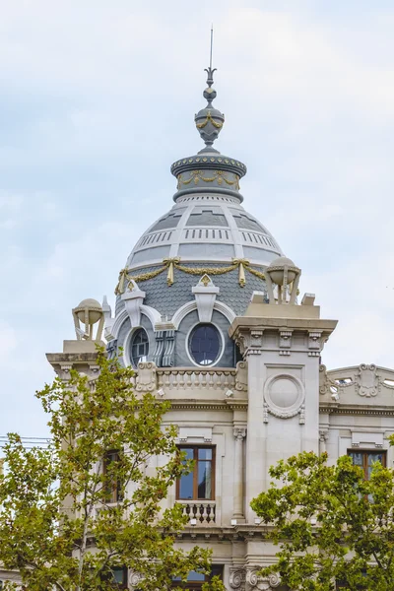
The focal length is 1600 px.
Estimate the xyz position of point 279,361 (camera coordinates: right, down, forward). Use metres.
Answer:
(3.00, 2.39, 58.50)

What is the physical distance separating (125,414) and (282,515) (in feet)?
19.0

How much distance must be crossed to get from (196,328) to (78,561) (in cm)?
1718

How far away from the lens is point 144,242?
66562 millimetres

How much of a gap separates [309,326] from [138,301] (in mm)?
8529

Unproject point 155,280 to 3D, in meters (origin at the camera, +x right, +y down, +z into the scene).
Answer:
(-1.69, -0.61, 64.50)

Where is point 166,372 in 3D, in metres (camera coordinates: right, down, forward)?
(-1.11, 2.87, 59.34)

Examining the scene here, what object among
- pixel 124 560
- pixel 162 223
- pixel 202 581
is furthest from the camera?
pixel 162 223

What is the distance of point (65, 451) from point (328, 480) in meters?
8.16

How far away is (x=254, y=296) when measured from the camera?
2346 inches

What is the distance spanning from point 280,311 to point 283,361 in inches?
73.4

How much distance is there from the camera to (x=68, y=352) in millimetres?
63656

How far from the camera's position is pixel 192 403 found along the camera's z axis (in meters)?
58.4

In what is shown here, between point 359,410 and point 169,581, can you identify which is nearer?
point 169,581

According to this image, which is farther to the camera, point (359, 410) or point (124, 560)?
point (359, 410)

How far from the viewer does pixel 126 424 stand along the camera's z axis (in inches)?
1921

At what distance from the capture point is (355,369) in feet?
196

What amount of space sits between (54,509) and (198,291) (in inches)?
668

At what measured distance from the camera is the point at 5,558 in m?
46.7

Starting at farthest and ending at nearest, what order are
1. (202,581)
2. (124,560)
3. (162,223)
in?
(162,223), (202,581), (124,560)

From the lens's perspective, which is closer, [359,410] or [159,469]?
[159,469]

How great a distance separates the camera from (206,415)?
58688 millimetres

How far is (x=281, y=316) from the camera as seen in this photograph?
58.8 meters
